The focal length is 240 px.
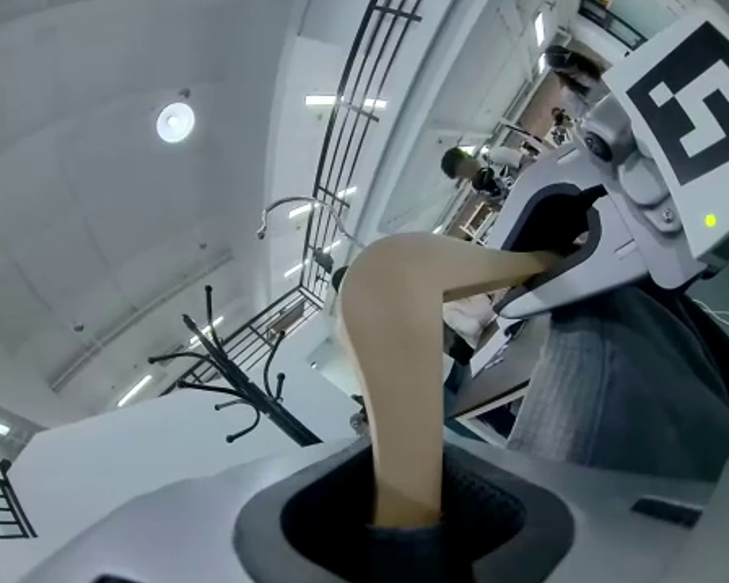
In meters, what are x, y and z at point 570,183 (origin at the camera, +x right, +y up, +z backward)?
(0.119, 0.069, -0.112)

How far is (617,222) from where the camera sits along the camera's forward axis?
0.088 metres

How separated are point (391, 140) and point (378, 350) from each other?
3.806 metres

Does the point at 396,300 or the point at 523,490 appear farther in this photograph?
the point at 396,300

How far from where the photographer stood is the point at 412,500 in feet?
0.253

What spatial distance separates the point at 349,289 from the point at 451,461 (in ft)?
0.285

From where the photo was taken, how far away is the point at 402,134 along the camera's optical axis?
10.233 ft

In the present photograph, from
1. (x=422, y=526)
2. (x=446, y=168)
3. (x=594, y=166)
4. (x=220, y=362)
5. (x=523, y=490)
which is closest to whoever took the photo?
(x=523, y=490)

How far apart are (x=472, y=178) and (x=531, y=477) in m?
2.184

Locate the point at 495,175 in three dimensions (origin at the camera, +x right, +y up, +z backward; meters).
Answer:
(0.966, 0.915, -1.640)

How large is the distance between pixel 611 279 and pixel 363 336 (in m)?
0.134

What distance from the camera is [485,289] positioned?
4.81 inches

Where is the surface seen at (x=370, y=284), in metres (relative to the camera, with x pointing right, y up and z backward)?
(0.003, 0.003, -0.115)

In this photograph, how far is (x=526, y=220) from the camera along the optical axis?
0.143m

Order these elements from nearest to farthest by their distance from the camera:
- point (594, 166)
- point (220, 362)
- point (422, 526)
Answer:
point (422, 526), point (594, 166), point (220, 362)

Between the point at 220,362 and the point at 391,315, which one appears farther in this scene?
the point at 220,362

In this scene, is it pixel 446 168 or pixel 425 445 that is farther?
pixel 446 168

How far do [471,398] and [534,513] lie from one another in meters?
1.204

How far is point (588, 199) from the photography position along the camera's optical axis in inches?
4.24

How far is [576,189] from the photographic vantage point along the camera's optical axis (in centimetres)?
10.9

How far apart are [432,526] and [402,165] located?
383.5 centimetres

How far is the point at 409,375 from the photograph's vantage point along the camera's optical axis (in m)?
0.098

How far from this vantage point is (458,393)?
4.125 ft
